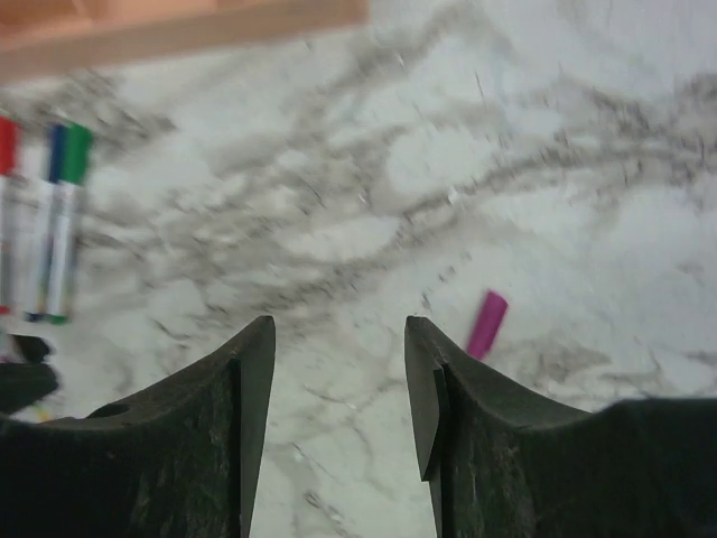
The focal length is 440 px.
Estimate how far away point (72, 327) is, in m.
0.312
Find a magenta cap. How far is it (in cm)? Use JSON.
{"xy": [494, 308], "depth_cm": 25.5}
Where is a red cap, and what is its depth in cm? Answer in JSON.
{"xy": [8, 128], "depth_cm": 30.9}
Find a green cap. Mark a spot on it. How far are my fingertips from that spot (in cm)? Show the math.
Where the fingertips would meet: pixel (340, 325), depth ≈ 14.9 cm
Green cap: pixel (78, 142), depth ≈ 29.7 cm
Ahead = object depth − fingertip depth = 29.7 − 14.9 = 14.8 cm
Right of the fingertips ≈ -18.5 cm
Down from the fingertips ≈ -10.5 cm
Distance = √(ahead² + right² + down²) = √(14.8² + (-18.5)² + (-10.5)²) = 25.9 cm
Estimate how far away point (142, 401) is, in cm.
7.8
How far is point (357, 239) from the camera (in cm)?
27.6
